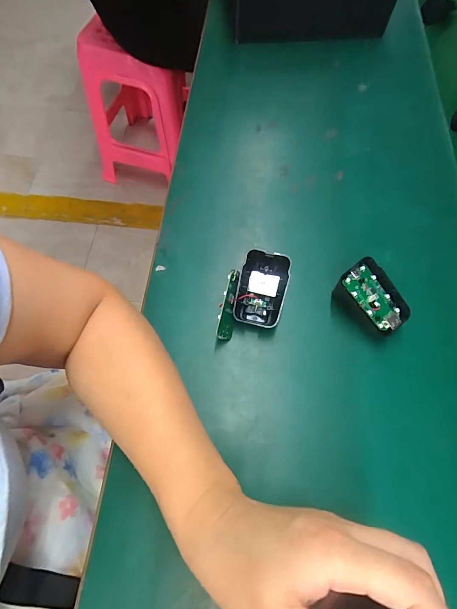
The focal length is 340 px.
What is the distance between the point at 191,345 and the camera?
1.058 feet

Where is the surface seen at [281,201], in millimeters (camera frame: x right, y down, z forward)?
(63, -123, 398)

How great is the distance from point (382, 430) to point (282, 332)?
0.399ft

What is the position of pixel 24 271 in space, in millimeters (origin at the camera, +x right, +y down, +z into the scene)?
(-134, -22, 220)

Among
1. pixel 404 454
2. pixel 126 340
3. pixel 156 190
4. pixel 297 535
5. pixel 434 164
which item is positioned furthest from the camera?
pixel 156 190

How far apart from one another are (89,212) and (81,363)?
122.7 centimetres

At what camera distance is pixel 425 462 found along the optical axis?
285 mm

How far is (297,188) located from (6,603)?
18.30 inches

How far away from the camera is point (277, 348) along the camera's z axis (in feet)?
1.046

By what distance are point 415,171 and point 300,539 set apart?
415mm

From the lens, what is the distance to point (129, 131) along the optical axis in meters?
1.432

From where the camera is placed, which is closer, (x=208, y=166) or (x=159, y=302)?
(x=159, y=302)

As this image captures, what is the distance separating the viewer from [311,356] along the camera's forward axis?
0.316 m

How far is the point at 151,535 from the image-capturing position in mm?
253

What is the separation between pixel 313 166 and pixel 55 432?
1.403ft

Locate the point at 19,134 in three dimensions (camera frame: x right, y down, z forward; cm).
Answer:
(-91.4, -74.3, 146.6)

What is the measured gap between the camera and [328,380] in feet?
1.007

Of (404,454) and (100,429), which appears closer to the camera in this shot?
(404,454)

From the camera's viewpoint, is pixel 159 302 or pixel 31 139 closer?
pixel 159 302

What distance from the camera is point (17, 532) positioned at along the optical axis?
269mm

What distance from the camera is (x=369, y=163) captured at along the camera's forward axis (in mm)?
407

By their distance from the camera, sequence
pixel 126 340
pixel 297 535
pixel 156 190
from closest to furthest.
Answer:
1. pixel 297 535
2. pixel 126 340
3. pixel 156 190

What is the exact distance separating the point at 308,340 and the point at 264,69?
16.78 inches
